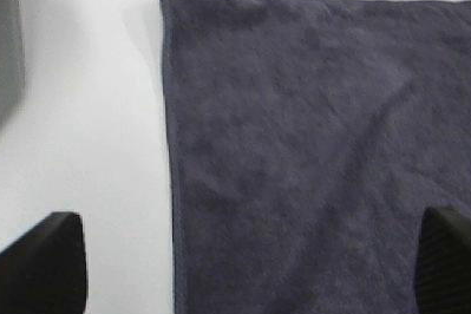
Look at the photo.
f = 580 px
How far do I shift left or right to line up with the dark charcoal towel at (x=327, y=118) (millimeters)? 57 right
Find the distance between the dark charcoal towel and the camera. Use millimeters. 403
